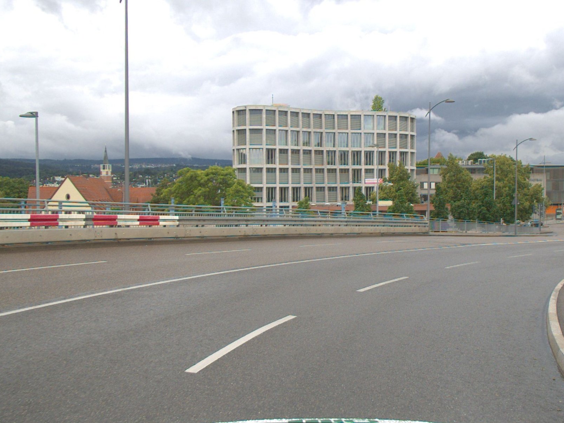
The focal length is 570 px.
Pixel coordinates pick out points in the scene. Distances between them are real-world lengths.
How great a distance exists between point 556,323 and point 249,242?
1556 cm

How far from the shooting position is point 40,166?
21.3 metres

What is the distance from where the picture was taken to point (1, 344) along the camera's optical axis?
19.6 feet

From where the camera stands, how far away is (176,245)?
1971 cm

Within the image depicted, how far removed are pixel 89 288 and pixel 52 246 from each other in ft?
22.9

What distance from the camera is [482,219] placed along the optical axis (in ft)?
180

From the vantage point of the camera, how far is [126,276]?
37.1ft

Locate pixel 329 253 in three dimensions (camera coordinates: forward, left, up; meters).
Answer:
(18.09, -1.50, -1.27)

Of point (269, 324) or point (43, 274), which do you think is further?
point (43, 274)

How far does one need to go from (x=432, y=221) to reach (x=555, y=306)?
34.4 meters

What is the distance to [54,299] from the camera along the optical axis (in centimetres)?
863

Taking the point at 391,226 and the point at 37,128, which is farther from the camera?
the point at 391,226

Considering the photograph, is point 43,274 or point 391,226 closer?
point 43,274

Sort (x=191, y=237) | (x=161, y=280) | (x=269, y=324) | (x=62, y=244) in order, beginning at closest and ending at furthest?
1. (x=269, y=324)
2. (x=161, y=280)
3. (x=62, y=244)
4. (x=191, y=237)

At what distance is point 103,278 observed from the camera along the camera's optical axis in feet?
35.5

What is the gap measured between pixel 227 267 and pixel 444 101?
1108 inches

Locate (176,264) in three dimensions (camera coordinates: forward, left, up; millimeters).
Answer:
(13560, 2495, -1187)

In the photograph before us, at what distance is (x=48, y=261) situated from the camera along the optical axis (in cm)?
1318

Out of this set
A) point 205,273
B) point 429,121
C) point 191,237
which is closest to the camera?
point 205,273

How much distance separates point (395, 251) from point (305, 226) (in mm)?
7952

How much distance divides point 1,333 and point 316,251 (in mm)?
12943

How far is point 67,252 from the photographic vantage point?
50.7ft

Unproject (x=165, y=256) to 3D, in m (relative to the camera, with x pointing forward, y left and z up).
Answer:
(15.66, 3.18, -1.16)
